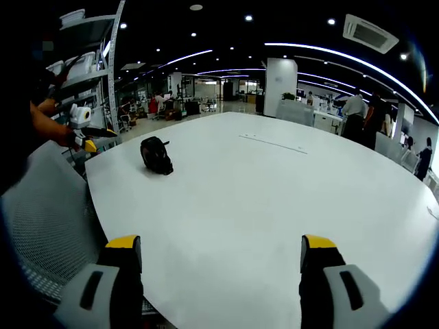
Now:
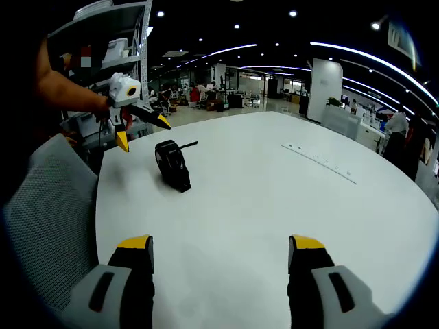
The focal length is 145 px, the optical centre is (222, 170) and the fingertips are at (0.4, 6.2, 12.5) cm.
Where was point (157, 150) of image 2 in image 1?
[143, 145]
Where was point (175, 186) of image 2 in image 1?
[162, 172]
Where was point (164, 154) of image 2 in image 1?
[151, 146]
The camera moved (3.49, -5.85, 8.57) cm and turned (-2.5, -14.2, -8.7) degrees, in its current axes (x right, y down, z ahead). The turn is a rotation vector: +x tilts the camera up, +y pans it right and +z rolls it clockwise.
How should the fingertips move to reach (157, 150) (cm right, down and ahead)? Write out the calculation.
Same point in image 1: (143, 145)
Lens distortion: too large to triangulate
Depth by eye ~ 27.0 cm
Right of the camera ~ -13.0 cm
Down from the camera ~ -4.0 cm
From the fingertips = (right, down, depth) - fingertips = (-13.0, -4.0, 27.0) - (0.4, 6.2, 12.5) = (-13.4, -10.2, 14.5) cm
Between the fingers? no
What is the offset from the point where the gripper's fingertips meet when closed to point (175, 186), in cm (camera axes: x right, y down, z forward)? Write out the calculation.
Same point in image 1: (162, 172)
Lens distortion: too large to triangulate
Depth by eye ~ 27.8 cm
Right of the camera ~ -9.2 cm
Down from the camera ~ 3.2 cm
From the fingertips = (right, down, depth) - fingertips = (-9.2, 3.2, 27.8) - (0.4, 6.2, 12.5) = (-9.6, -3.0, 15.3) cm
Between the fingers? no
